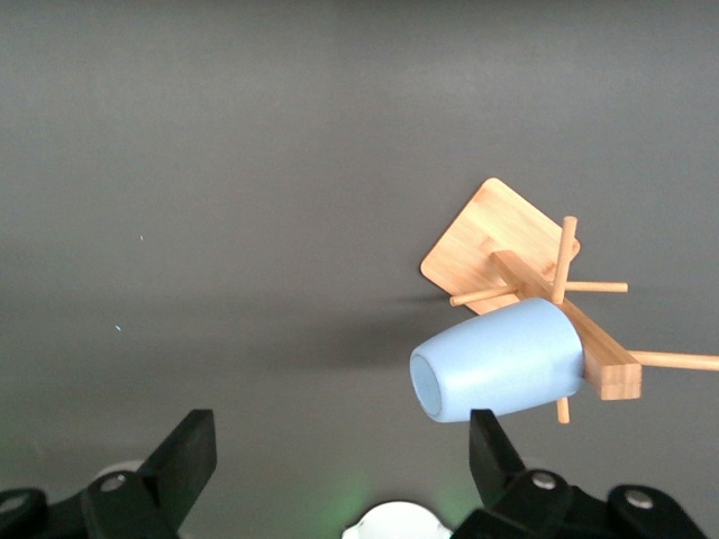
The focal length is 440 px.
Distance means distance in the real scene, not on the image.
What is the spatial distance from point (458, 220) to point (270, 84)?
1.000 ft

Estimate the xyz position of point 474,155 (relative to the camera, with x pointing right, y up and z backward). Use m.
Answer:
(0.146, 0.151, -0.568)

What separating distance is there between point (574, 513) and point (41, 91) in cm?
75.0

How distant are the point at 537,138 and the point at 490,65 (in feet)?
0.361

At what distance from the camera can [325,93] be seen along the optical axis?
1.843 feet

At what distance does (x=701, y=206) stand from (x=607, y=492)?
0.451 metres

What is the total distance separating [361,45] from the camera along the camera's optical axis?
0.545 meters

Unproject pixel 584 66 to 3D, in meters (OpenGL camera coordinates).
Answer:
(0.275, 0.253, -0.534)

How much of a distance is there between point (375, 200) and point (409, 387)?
0.285m

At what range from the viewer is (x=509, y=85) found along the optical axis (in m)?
0.545

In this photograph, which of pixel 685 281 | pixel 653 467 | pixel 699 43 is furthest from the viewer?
pixel 653 467

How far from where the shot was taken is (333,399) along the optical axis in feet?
2.193

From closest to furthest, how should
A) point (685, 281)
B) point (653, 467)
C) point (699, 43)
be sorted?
point (699, 43) → point (685, 281) → point (653, 467)

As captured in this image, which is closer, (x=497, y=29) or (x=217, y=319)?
(x=497, y=29)

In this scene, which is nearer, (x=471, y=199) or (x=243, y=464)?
(x=471, y=199)

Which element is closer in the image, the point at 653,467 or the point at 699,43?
the point at 699,43

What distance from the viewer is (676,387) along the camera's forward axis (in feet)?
2.058

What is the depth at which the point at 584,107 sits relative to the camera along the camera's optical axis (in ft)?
1.789

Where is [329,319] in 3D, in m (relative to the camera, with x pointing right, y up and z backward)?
(-0.049, -0.071, -0.637)

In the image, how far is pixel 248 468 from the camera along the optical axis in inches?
27.90

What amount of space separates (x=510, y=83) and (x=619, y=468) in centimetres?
59.3

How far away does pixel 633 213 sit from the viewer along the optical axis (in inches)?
22.55

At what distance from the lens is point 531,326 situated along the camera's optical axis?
306mm
